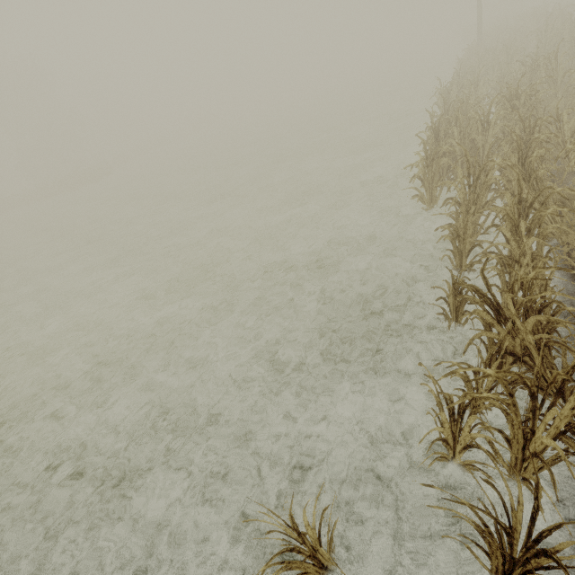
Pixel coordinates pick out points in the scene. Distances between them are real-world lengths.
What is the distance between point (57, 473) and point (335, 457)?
14.8 feet

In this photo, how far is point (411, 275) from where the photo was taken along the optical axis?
5.73 metres

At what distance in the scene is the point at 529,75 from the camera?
9898 millimetres

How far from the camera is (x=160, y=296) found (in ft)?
27.8

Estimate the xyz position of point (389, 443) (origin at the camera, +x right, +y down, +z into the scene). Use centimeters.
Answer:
(123, 188, 346)

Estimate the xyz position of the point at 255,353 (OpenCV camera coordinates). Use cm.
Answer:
(-60, 124, 538)

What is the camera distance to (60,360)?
7305 mm

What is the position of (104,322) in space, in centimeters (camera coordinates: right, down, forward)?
(-525, 99, 825)

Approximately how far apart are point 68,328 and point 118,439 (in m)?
5.52

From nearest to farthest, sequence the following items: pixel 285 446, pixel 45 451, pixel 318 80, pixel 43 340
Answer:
pixel 285 446, pixel 45 451, pixel 43 340, pixel 318 80

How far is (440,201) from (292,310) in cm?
517

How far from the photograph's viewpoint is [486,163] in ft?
15.4

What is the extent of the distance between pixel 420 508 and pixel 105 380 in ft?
20.2

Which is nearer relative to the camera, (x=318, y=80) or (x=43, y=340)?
(x=43, y=340)

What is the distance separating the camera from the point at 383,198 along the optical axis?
9.06 m

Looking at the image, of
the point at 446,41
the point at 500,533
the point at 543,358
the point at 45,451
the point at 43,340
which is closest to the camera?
the point at 500,533

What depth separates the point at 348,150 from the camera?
49.4 feet

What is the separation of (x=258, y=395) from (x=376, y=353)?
200 cm

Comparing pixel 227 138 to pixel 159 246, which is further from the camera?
pixel 227 138

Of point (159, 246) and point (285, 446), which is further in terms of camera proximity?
point (159, 246)

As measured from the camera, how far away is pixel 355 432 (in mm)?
3688
